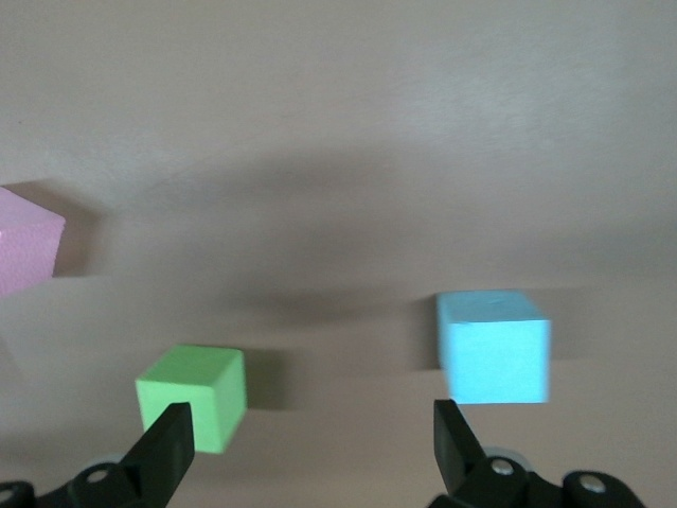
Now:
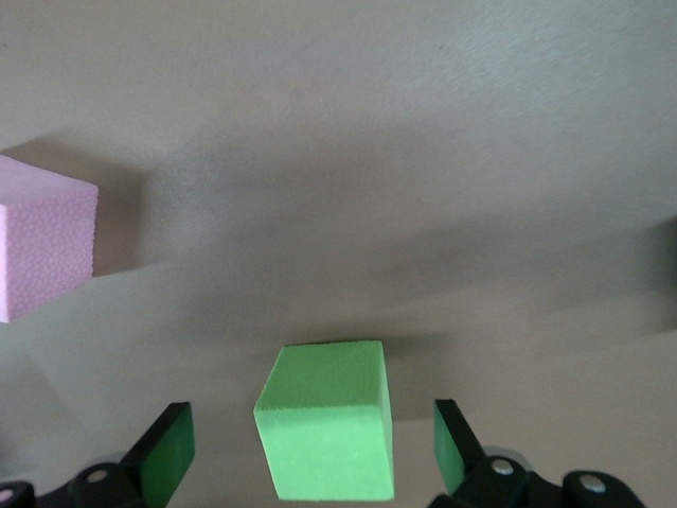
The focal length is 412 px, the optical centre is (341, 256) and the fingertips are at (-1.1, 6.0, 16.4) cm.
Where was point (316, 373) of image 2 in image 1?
[186, 364]
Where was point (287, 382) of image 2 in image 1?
[165, 366]
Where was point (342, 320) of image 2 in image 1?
[217, 332]
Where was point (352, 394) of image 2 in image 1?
[201, 379]
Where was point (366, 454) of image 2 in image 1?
[204, 420]
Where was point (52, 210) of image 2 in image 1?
[30, 233]
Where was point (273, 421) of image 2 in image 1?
[147, 388]
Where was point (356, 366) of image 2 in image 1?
[215, 363]
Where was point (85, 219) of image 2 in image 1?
[52, 239]
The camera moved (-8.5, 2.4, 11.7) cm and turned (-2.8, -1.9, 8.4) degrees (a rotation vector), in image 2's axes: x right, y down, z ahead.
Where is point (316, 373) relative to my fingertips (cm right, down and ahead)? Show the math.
Match in image 1: (186, 364)
Lens distortion: small
Without the rotation = (186, 364) rotated by (2.8, 1.9, -8.4) degrees = (219, 362)
Parallax in x = 219 − 316 = -97 px
Pixels from centre = 219 − 341 = -122 px
Depth = (focal length × move right − pixels from centre × move ahead) / parallax = (412 × (-8.5) − (-122) × 11.7) / (-97) = (-3502 − (-1427.4)) / (-97) = -2074.6 / (-97) = 21.4 cm
Right of the camera = (x − centre x) × depth / focal length = (316 − 341) × 21.4 / 412 = -1.3 cm
Down from the camera = (y − centre y) × depth / focal length = (373 − 256) × 21.4 / 412 = 6.1 cm
Offset = (right, down, depth) − fingertips = (-1.3, 6.1, 21.4) − (-1.1, 6.0, 16.4) = (-0.2, 0.1, 5.0) cm
Would closing now pinch that exact spot? no
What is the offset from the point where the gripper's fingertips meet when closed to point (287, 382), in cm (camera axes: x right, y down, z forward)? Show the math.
Match in image 1: (165, 366)
Lens distortion: small
Without the rotation = (165, 366) rotated by (2.8, 1.9, -8.4) degrees = (199, 366)
Parallax in x = 199 − 287 = -88 px
Pixels from centre = 199 − 341 = -142 px
Depth = (focal length × move right − pixels from centre × move ahead) / parallax = (412 × (-8.5) − (-142) × 11.7) / (-88) = (-3502 − (-1661.4)) / (-88) = -1840.6 / (-88) = 20.9 cm
Right of the camera = (x − centre x) × depth / focal length = (287 − 341) × 20.9 / 412 = -2.7 cm
Down from the camera = (y − centre y) × depth / focal length = (382 − 256) × 20.9 / 412 = 6.4 cm
Offset = (right, down, depth) − fingertips = (-2.7, 6.4, 20.9) − (-1.1, 6.0, 16.4) = (-1.6, 0.4, 4.5) cm
Would closing now pinch that exact spot? no
